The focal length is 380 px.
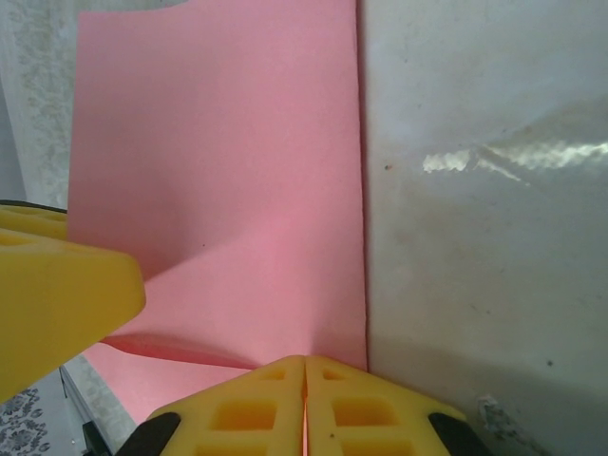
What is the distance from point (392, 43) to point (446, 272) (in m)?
0.040

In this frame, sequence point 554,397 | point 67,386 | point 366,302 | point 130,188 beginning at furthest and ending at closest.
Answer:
1. point 67,386
2. point 130,188
3. point 366,302
4. point 554,397

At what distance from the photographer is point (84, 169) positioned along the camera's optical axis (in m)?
0.121

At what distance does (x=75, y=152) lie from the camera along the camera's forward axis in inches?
4.83

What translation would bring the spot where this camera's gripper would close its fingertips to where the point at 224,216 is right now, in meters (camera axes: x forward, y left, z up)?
(0.004, 0.021, 0.039)

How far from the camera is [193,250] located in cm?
10.8

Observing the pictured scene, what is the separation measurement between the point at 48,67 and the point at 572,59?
0.316 metres

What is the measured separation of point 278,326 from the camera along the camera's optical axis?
92 millimetres

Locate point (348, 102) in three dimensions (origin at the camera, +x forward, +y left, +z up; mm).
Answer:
(69, -8, 24)

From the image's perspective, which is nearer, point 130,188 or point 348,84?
point 348,84

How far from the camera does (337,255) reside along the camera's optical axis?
0.254 feet

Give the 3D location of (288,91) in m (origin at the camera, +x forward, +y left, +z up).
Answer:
(0.078, 0.003, 0.029)

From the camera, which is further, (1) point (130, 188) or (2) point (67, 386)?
(2) point (67, 386)

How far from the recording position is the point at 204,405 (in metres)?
0.067

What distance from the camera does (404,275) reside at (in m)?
0.069

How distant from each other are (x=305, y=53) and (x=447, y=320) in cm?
5.7

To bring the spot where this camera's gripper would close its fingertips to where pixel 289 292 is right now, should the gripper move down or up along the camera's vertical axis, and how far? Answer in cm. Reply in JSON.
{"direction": "up", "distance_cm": 2.1}

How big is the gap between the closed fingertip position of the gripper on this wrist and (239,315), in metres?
0.023

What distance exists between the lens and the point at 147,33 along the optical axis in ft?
0.346

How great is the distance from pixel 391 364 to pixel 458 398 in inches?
0.55

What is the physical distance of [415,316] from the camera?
0.069m

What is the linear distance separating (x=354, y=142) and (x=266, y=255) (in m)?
0.036

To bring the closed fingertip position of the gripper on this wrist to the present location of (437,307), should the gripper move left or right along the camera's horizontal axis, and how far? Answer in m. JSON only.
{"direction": "right", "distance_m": 0.023}

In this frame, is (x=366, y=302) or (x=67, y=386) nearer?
(x=366, y=302)

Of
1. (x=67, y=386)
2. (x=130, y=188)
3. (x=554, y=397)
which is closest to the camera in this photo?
(x=554, y=397)

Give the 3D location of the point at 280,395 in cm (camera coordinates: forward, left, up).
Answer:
(7.0, 0.4, -3.1)

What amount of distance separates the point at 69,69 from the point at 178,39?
0.167m
